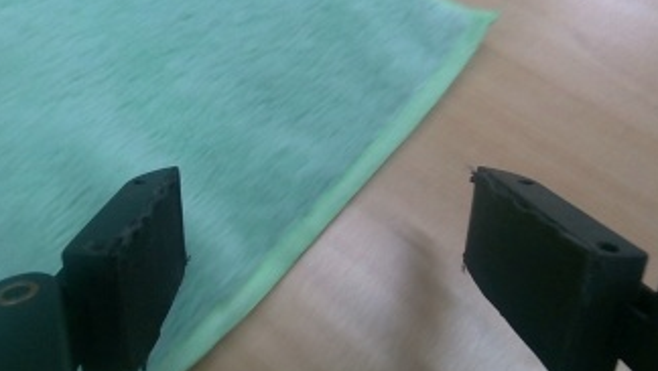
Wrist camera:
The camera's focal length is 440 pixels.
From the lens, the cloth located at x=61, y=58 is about 14 cm away.
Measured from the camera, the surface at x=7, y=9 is 14 cm away.
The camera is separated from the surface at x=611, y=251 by 7 cm.
